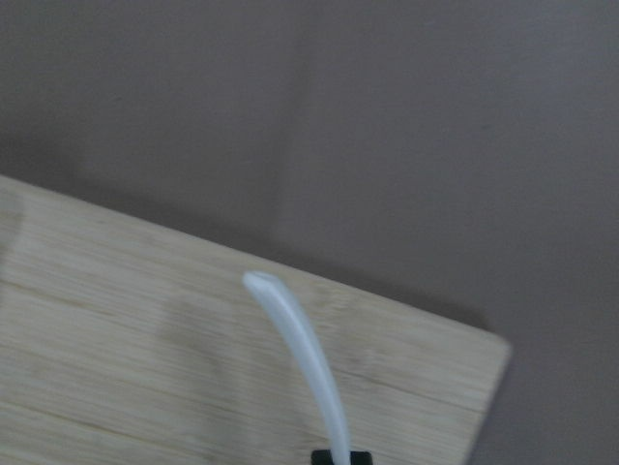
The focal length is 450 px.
What is the distance between the camera and pixel (500, 416)?
22.2 cm
what is distance of pixel (474, 173) to the camera
21.1 cm
How much distance separates the camera from pixel (429, 53)?
20.5 cm
How far is pixel (333, 325) from me, looking through this camera?
19.5 cm
Guess how far pixel (7, 158) is from the lens.
19.3 cm
How far into the scene is pixel (242, 450), counting from the camera?
19.4 cm
how far is it pixel (242, 450) to pixel (7, 158)
16.2 cm
Please tell me the depth of pixel (42, 309) as seen from the camera.
18.3 cm
